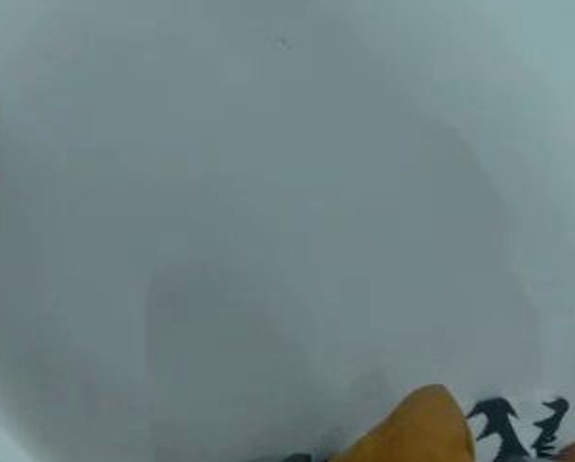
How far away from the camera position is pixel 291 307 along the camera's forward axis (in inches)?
6.23

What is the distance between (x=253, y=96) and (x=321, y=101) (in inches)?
1.25

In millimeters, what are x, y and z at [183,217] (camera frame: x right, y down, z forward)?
(-55, -8, 164)

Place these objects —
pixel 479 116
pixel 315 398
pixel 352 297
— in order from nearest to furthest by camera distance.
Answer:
pixel 479 116
pixel 352 297
pixel 315 398

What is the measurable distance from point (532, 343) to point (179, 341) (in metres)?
0.228

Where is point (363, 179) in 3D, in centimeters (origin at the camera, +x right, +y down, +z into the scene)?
(3.4, -2.5, 13.5)

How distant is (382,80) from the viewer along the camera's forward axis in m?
0.126

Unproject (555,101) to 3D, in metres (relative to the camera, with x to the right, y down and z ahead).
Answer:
(0.118, -0.075, 0.102)

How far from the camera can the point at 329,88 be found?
133 millimetres

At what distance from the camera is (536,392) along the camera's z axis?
125 mm

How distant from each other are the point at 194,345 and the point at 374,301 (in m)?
0.117

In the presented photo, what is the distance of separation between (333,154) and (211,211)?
2.63 inches

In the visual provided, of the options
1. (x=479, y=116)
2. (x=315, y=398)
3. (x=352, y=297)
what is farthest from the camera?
(x=315, y=398)

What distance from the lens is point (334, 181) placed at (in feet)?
0.457

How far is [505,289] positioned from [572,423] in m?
0.161

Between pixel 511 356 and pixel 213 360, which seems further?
pixel 213 360

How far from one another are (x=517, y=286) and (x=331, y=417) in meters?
0.150

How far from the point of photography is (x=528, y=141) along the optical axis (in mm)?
109

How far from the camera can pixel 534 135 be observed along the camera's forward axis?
108 mm

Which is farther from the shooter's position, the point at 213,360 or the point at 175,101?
the point at 213,360

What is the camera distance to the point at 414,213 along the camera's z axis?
0.131 meters

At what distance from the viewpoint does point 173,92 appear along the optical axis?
153 mm

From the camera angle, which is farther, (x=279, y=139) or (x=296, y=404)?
(x=296, y=404)
